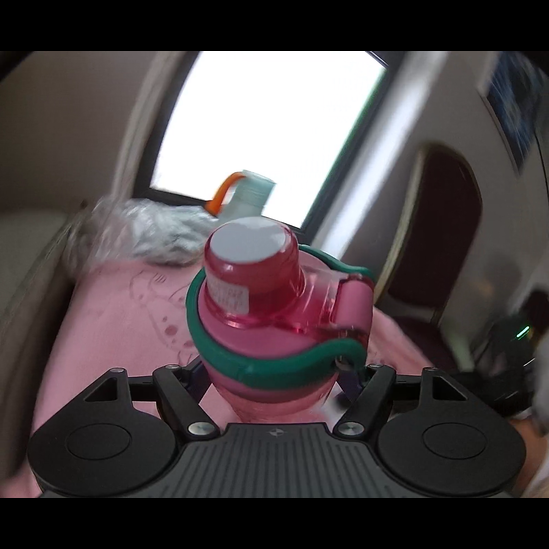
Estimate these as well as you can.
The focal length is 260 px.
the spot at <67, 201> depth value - 0.323 m.
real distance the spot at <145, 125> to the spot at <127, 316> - 0.374 m.
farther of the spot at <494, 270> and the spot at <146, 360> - The spot at <494, 270>.
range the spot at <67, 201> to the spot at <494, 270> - 1.599 m.
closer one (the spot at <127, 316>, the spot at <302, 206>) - The spot at <127, 316>.
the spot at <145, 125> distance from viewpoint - 0.361 m.
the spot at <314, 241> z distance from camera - 0.688 m.
